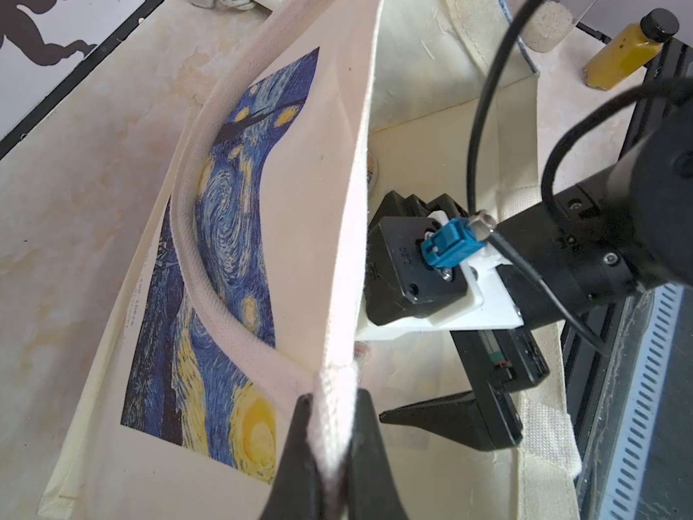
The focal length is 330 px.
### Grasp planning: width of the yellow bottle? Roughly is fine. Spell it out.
Five centimetres

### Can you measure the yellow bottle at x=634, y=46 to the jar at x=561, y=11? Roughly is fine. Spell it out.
Eleven centimetres

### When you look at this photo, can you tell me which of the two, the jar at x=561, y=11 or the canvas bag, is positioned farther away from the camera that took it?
The jar

